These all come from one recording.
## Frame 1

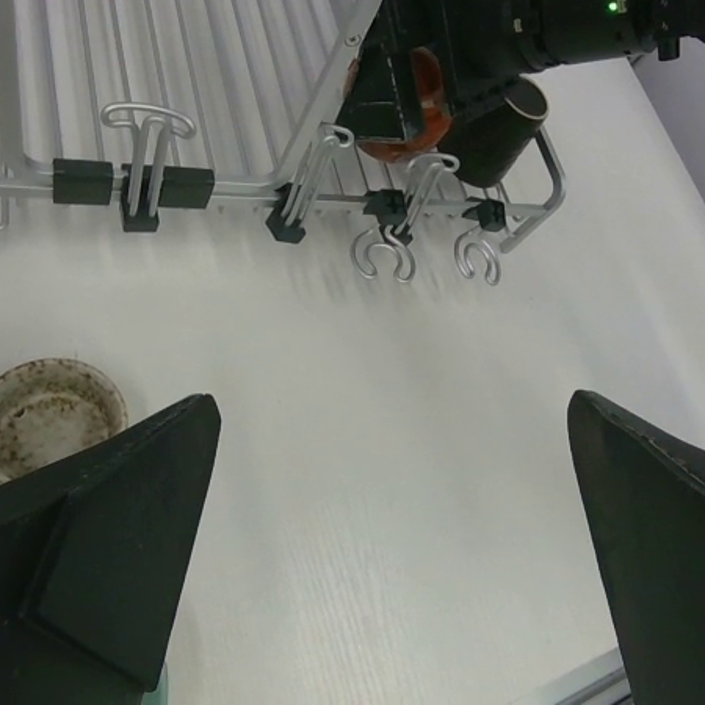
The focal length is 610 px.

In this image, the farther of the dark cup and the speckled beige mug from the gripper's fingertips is the dark cup.
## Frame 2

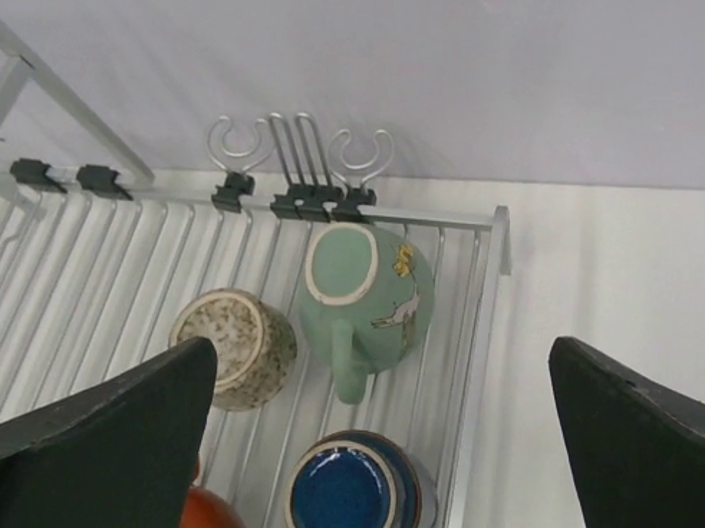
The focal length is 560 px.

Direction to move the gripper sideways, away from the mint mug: right.
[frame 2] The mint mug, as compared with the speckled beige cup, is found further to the right in the image.
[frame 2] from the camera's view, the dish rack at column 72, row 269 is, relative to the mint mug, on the left.
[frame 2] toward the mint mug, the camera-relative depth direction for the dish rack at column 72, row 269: closer
